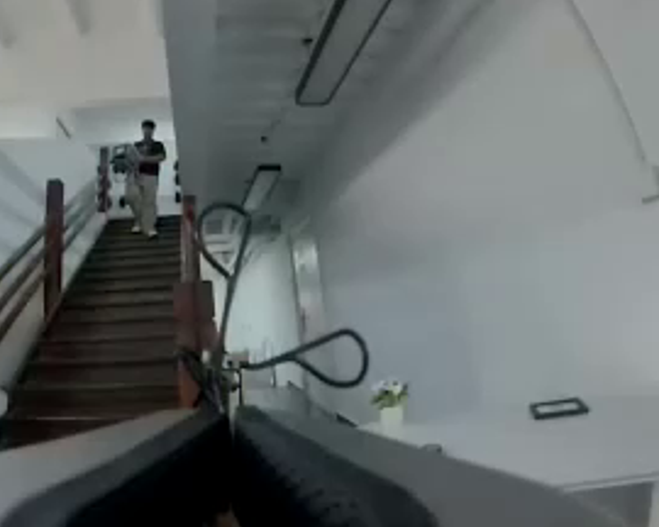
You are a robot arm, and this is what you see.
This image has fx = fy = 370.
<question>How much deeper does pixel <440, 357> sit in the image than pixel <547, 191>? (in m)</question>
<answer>0.73 m</answer>
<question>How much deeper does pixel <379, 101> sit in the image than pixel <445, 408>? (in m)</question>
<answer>0.38 m</answer>
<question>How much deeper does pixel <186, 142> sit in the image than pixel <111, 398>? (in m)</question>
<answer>0.37 m</answer>
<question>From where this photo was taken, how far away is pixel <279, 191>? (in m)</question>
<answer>4.37 m</answer>
